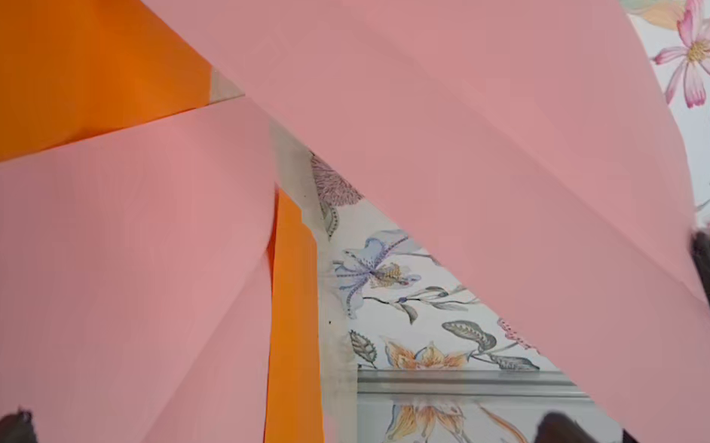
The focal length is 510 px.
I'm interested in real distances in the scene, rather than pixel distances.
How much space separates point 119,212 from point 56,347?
47 mm

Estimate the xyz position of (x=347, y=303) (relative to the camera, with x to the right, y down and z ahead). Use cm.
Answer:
(-1.8, 11.0, 77.9)

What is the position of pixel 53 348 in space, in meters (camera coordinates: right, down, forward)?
(-0.083, 0.032, 0.134)

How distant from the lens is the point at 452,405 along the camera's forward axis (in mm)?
931

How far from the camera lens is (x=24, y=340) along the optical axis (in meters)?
0.12

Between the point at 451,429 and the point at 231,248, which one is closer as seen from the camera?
the point at 231,248

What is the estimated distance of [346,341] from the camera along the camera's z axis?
2.537 feet

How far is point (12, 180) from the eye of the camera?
0.12 metres

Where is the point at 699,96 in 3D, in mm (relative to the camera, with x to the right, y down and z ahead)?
(312, -112, 505)

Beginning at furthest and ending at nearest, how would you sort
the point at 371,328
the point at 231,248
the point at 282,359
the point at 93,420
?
the point at 371,328
the point at 282,359
the point at 231,248
the point at 93,420

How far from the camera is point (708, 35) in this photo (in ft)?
1.50

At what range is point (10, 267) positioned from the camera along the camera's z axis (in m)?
0.12

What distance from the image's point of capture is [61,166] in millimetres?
136

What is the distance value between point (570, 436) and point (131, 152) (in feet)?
0.50

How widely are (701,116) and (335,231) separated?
0.39 meters

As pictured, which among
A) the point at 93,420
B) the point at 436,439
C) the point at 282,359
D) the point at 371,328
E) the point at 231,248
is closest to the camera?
the point at 93,420

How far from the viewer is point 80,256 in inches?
5.71

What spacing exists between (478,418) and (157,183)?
2.730 feet

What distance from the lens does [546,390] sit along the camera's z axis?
91.7cm

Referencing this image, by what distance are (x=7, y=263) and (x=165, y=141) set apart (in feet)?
0.31

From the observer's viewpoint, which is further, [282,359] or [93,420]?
[282,359]

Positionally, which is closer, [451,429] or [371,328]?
[371,328]

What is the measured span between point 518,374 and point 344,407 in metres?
0.35
